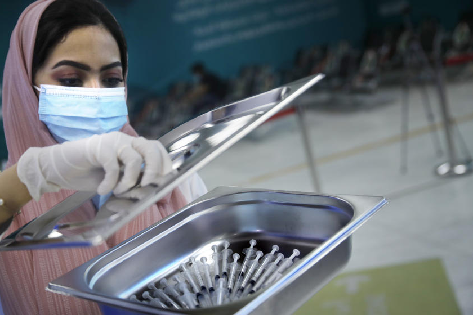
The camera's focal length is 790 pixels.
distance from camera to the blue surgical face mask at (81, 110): 111 centimetres.
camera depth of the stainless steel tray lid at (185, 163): 84 centimetres.
